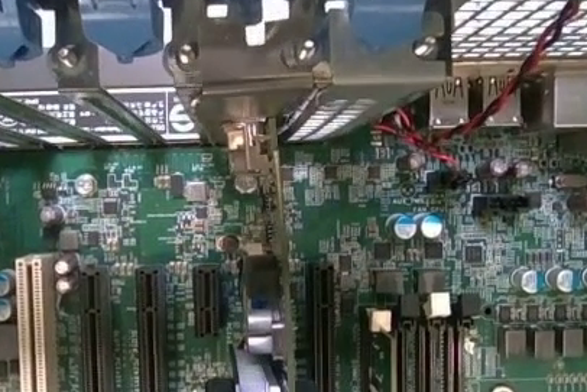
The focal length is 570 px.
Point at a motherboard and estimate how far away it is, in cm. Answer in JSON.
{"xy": [451, 288], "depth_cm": 20.7}
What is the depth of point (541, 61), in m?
0.17
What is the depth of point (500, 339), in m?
0.21
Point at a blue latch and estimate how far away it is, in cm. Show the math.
Position in the image: (119, 6)
Edges: (82, 16), (160, 10)
Apparent size = sqrt((160 - 82)**2 + (16 - 10)**2) = 78 px
True size ~ 1.2 cm
Depth = focal length * true size / apparent size = 570 * 1.2 / 78 = 8.8 cm
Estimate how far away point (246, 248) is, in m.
0.21
